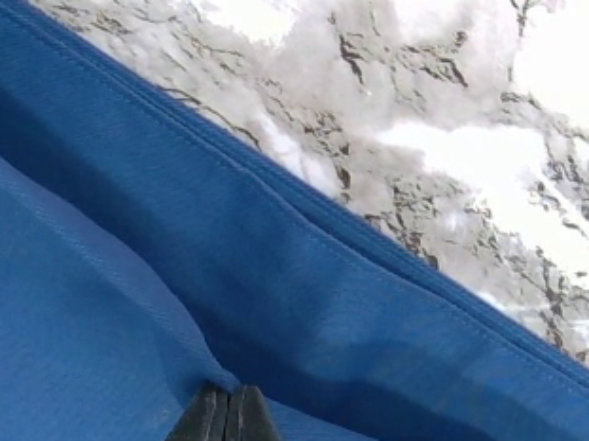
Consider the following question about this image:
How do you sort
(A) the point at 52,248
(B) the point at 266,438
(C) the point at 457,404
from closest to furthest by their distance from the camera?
1. (B) the point at 266,438
2. (A) the point at 52,248
3. (C) the point at 457,404

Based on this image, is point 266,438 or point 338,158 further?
point 338,158

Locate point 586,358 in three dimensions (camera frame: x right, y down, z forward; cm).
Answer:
(7.7, 3.7, 19.6)

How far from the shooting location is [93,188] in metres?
0.185

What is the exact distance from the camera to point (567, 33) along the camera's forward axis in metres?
0.180

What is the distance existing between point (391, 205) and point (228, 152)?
4.2 centimetres

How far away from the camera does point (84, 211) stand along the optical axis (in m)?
0.187

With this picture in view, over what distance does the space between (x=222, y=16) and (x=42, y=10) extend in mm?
43

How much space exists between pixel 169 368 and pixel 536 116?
0.349 feet

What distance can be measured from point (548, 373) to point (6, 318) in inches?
5.50

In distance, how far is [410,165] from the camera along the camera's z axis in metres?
0.186

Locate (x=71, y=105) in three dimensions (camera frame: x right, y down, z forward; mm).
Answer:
(-54, -28, 181)

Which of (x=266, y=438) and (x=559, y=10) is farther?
(x=559, y=10)

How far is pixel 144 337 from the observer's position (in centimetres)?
17.3

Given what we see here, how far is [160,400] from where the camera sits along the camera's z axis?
0.176 meters

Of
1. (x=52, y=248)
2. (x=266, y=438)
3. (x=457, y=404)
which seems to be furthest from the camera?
(x=457, y=404)

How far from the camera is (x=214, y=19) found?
180 mm

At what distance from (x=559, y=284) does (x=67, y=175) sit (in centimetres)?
12.8

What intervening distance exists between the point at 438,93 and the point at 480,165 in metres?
0.020

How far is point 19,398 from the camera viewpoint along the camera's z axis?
0.186 metres

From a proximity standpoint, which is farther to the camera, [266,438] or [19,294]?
[19,294]

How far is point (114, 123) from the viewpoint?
0.596 feet

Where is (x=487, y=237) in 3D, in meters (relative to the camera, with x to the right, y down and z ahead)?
(0.048, 0.005, 0.189)
